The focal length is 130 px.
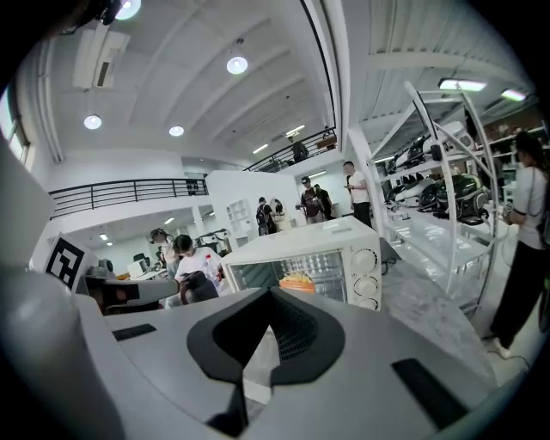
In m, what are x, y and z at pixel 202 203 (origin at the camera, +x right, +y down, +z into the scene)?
(-2.892, -0.814, 5.037)

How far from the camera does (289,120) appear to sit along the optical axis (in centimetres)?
501.2

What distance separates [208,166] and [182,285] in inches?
264.20

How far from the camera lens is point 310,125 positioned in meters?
4.851

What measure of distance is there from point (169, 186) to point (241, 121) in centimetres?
412.7

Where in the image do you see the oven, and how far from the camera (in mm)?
[321, 253], 266 mm

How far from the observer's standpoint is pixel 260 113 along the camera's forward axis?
15.479 feet

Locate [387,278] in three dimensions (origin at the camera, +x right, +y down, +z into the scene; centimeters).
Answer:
(45.9, 22.3, 38.5)

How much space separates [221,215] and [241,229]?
1.111 m

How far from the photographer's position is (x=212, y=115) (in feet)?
13.296

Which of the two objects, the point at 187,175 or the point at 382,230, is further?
the point at 187,175

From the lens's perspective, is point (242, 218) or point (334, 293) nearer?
point (334, 293)

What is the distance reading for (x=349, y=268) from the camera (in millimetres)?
245

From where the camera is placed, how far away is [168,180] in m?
3.980

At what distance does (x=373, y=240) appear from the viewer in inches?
8.56

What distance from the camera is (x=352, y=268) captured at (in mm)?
241

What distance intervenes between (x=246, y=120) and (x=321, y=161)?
385.9cm

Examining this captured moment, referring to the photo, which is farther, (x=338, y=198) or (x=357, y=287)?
(x=338, y=198)
